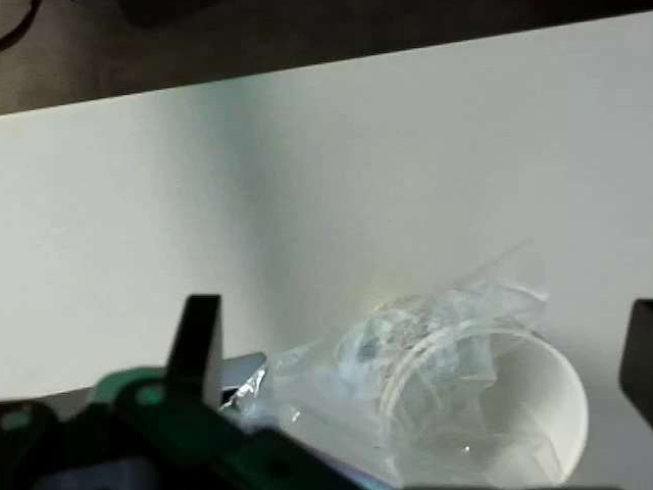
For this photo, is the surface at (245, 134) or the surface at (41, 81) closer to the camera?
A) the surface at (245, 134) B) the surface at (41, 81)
A
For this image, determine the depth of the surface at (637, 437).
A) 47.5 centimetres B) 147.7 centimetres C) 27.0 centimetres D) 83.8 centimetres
A
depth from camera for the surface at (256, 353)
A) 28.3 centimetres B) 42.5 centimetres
B
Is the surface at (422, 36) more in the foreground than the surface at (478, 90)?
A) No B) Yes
A
